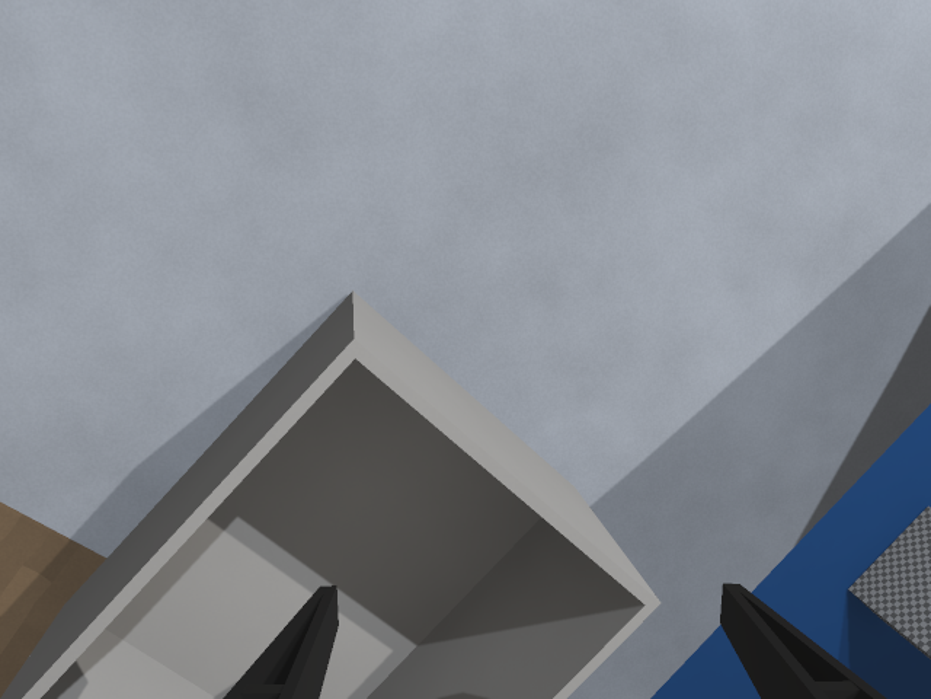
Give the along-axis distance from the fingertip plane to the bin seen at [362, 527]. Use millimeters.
I'd say 86 mm.
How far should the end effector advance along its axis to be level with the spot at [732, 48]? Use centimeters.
The spot at [732, 48] is 10.3 cm ahead.
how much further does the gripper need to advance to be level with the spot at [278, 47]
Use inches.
The spot at [278, 47]: 3.3 in.
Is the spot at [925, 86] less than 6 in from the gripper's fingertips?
No.
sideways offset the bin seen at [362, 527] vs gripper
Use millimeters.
40 mm to the left, roughly.
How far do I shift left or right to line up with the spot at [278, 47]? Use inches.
2.2 in to the left to line up with the spot at [278, 47].
